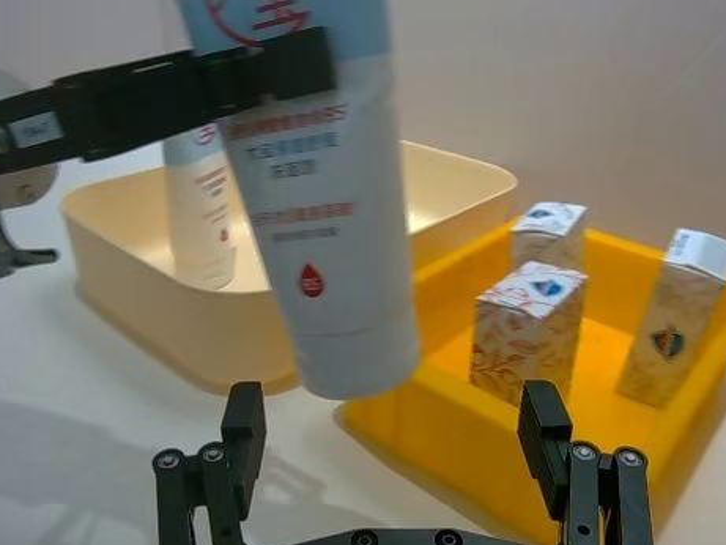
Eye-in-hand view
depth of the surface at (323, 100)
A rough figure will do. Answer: Approx. 7 inches
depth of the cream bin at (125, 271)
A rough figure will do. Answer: Approx. 17 inches
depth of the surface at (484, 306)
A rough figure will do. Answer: Approx. 12 inches
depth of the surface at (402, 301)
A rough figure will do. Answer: Approx. 9 inches
